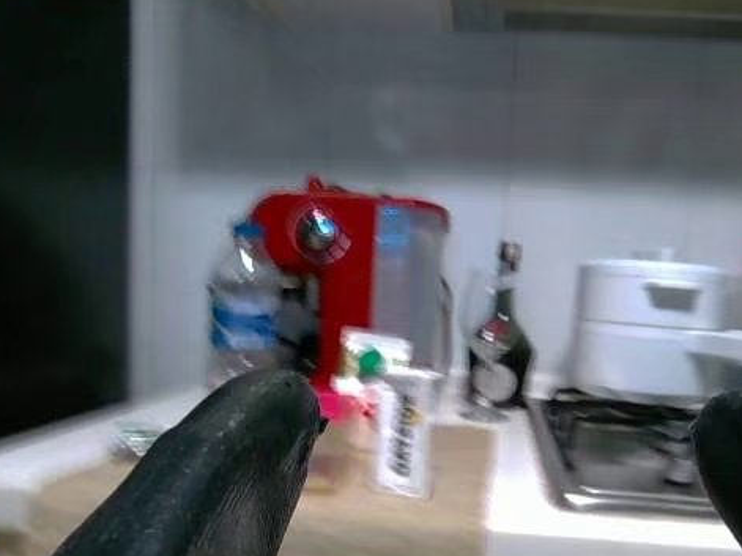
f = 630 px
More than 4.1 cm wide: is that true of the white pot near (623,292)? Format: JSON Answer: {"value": true}
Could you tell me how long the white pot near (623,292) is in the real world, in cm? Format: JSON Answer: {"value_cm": 17.5}
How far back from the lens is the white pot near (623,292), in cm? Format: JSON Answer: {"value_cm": 78.0}
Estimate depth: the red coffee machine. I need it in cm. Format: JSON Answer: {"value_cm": 78.6}
